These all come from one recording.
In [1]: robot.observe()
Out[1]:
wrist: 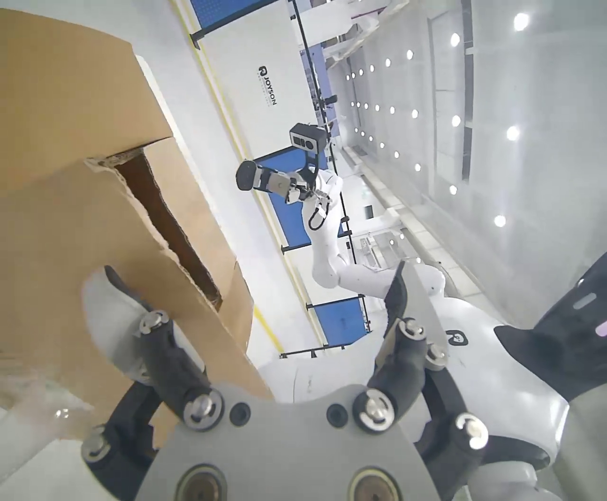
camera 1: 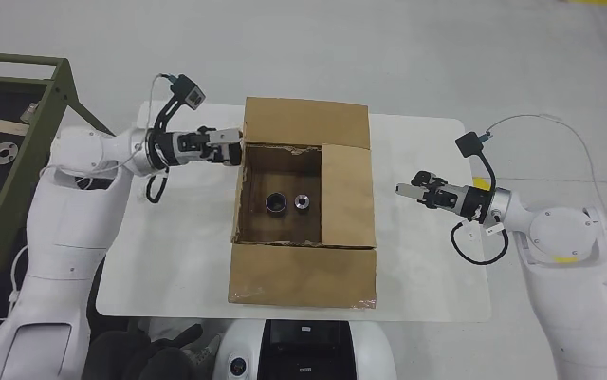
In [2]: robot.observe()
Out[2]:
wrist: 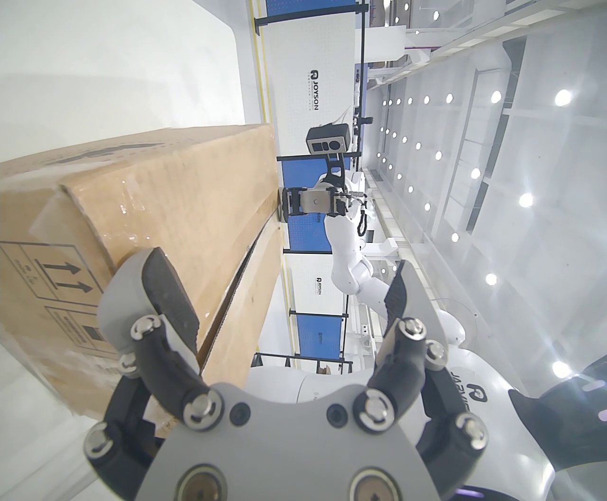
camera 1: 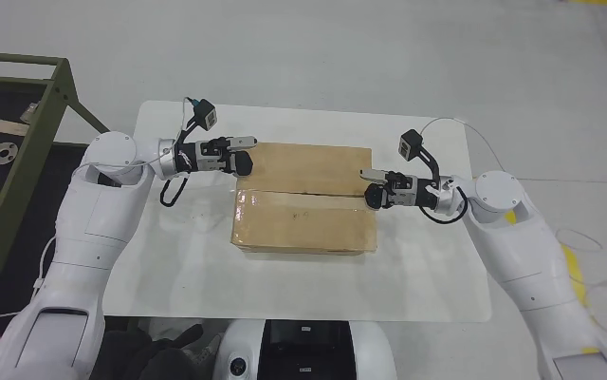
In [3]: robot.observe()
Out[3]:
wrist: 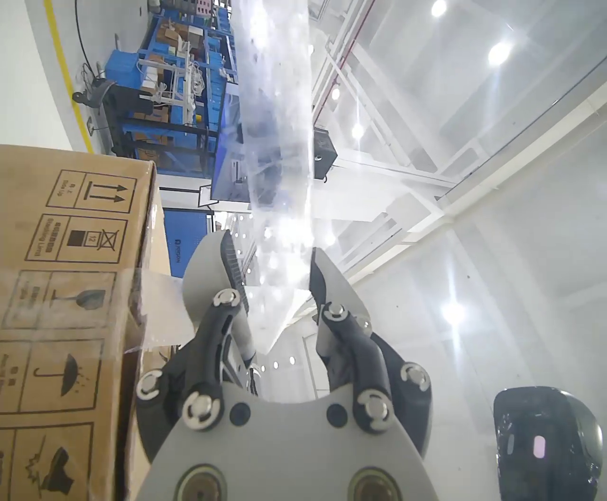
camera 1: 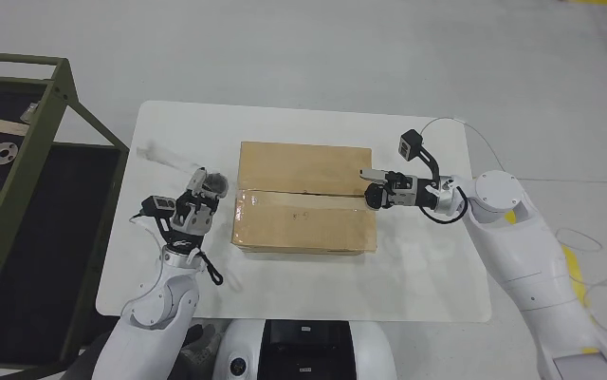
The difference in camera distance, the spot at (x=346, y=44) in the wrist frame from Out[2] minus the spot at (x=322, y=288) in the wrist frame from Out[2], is -1.73 m.
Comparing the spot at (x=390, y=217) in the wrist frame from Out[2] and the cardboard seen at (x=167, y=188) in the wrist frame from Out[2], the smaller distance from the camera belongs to the cardboard seen at (x=167, y=188) in the wrist frame from Out[2].
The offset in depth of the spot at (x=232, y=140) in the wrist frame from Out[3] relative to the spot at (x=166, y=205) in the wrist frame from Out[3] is -1.37 m.
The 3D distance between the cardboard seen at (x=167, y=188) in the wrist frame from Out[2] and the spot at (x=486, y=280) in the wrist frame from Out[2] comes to 5.78 m.
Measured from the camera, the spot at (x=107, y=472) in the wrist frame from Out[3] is 0.09 m away.
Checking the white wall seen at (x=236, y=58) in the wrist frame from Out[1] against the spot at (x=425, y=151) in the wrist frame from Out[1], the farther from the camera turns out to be the spot at (x=425, y=151) in the wrist frame from Out[1].
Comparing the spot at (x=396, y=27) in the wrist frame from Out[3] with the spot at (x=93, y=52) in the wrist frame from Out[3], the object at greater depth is the spot at (x=396, y=27) in the wrist frame from Out[3].
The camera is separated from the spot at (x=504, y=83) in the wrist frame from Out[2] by 3.66 m.
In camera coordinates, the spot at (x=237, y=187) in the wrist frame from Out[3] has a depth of 2.72 m.
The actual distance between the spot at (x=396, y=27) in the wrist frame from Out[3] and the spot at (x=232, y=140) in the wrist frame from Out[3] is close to 4.83 m.
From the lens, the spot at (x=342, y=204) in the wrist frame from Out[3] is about 4.22 m away.
